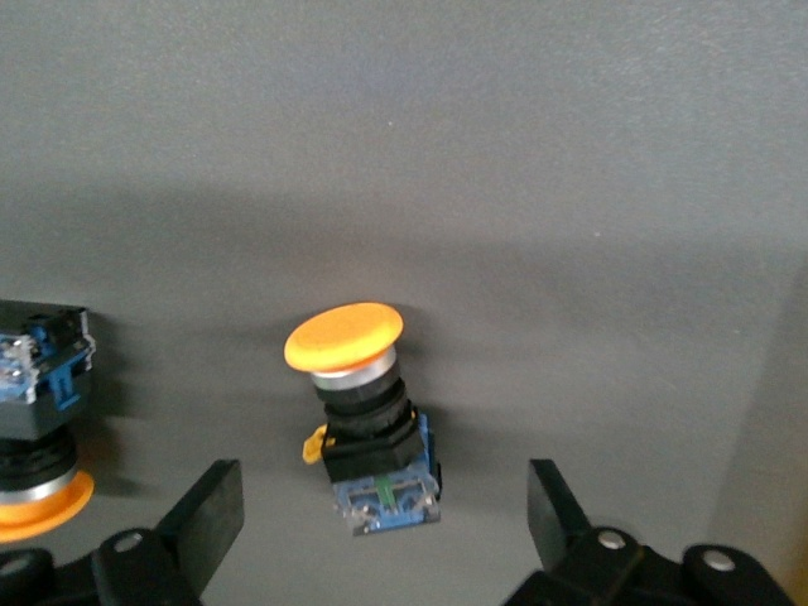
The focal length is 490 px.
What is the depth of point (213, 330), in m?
0.181
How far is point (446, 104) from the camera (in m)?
0.154
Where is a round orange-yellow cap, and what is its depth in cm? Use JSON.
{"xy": [23, 520], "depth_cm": 17.3}
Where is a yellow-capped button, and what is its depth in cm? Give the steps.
Pixel: (349, 335)
Edge pixels: (284, 355), (402, 321)
Apparent size = √((402 - 284)² + (355 - 321)²) = 123 px
Real size ≈ 4.0 cm
Distance = focal length · real size / apparent size = 490 · 4.0 / 123 = 15.9 cm
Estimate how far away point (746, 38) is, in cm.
14.6
